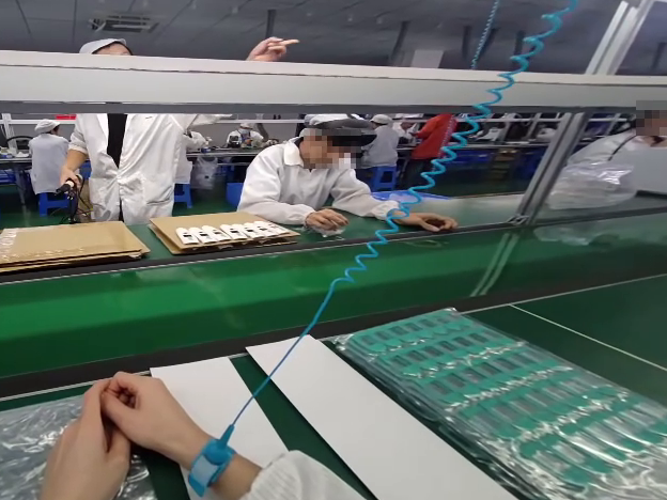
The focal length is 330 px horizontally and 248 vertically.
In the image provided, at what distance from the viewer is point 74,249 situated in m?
0.688

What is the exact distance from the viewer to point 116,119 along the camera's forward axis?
3.328 ft

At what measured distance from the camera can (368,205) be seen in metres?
1.429

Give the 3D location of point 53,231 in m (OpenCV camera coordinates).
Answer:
(-0.748, -0.050, 0.743)

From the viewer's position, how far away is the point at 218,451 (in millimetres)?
308

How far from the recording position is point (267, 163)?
127.5 cm

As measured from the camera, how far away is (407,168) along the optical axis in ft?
22.238

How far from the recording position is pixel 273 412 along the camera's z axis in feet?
1.429

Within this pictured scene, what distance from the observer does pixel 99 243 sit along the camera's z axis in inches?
29.48

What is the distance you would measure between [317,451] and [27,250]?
75.5 centimetres

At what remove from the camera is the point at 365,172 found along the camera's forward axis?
5520mm

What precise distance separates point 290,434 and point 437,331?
0.310 m

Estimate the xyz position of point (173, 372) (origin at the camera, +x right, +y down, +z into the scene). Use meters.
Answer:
(-0.304, 0.347, 0.667)

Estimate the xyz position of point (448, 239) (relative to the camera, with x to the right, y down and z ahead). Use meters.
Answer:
(0.346, -0.056, 1.460)
